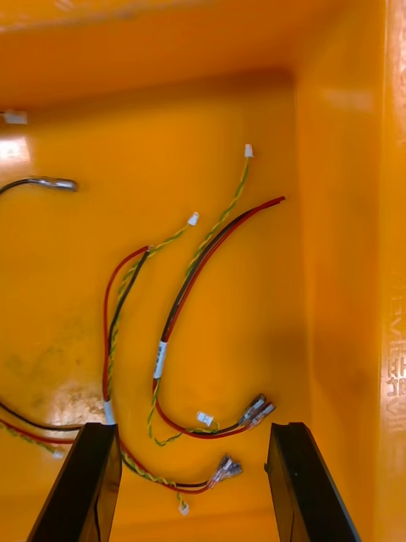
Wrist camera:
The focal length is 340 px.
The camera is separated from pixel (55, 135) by 15.5 centimetres.
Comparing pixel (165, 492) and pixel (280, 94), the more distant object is pixel (165, 492).
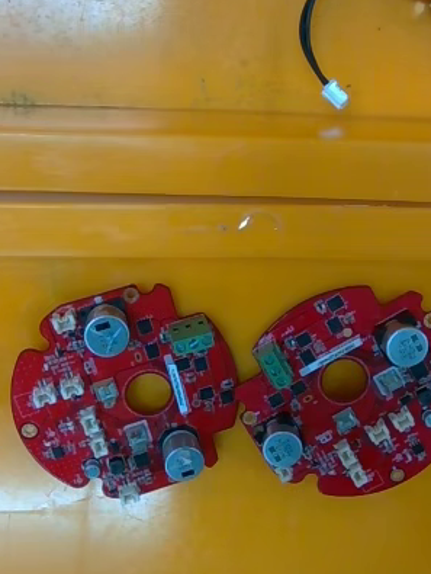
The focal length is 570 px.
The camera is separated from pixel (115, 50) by 20.1 centimetres.
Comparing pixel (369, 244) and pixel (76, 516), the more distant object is pixel (76, 516).
